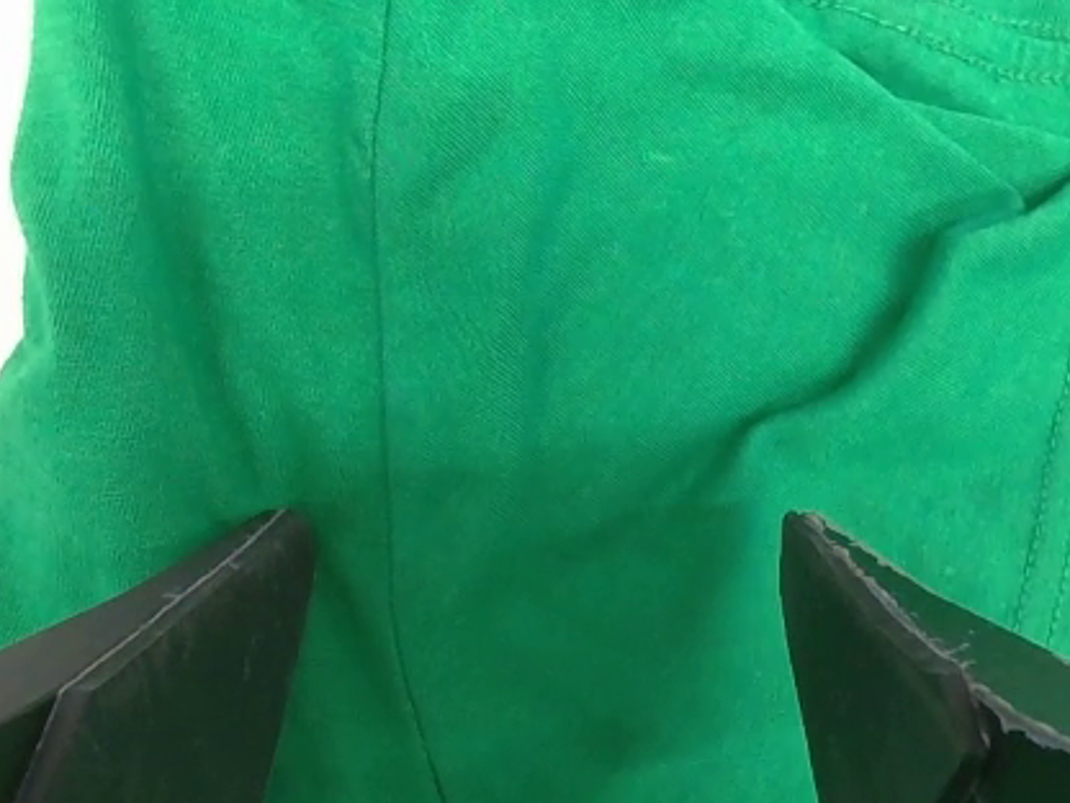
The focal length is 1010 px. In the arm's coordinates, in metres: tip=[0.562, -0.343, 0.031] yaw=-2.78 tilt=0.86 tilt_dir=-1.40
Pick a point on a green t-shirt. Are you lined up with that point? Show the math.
Green t-shirt: at (546, 186)
Where the gripper would land if lowered vertically: (531, 526)
Error right in the image ≈ 0.001 m
Error up in the image ≈ 0.052 m
Image right, in the arm's axes = (cos(yaw), sin(yaw)) = (cos(-2.78), sin(-2.78)) = (-0.935, -0.354)
Image up, in the arm's axes = (-sin(yaw), cos(yaw)) = (0.354, -0.935)
Move = error right · image right + error up · image up = 0.001 · (-0.935, -0.354) + 0.052 · (0.354, -0.935) = (0.017, -0.049) m
Goal = tip + move = (0.562, -0.343) + (0.017, -0.049) = (0.579, -0.392) m
Length of the move = √(0.017² + (-0.049)²) = 0.052 m
Lined up (within 0.02 m)? 0.052 ≥ 0.02, so no
